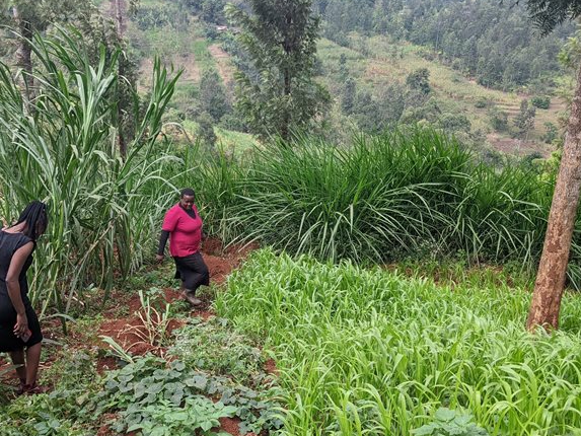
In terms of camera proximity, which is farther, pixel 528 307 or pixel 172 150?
pixel 172 150

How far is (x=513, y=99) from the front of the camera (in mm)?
51578

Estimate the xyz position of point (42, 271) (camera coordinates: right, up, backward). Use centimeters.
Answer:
(-156, -33, -322)

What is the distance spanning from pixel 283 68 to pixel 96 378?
938cm

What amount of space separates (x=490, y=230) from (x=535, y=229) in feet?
1.62

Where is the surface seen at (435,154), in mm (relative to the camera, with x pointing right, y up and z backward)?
(1715, 755, -6340)

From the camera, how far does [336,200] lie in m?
5.87

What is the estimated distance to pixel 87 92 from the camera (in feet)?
11.8

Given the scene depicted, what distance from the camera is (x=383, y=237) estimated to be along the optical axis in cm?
615

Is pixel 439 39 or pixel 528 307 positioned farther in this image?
pixel 439 39

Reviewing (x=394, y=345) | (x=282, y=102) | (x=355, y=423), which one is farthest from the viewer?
(x=282, y=102)

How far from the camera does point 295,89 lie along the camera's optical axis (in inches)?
450

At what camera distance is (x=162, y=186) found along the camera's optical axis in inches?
224

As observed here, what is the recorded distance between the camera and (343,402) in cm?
244

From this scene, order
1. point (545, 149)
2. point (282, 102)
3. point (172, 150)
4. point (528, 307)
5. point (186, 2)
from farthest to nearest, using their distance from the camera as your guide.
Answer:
point (186, 2)
point (545, 149)
point (282, 102)
point (172, 150)
point (528, 307)

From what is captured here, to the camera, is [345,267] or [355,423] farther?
[345,267]

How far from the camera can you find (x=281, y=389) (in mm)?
2802

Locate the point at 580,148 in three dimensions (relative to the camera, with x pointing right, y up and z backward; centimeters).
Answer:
(204, 49, -383)

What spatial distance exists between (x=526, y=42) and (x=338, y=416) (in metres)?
56.9

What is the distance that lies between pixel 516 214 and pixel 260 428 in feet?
15.5

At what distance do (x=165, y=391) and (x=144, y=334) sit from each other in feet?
2.90

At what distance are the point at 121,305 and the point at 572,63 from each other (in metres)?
18.6

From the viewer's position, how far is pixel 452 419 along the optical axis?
2.21 meters
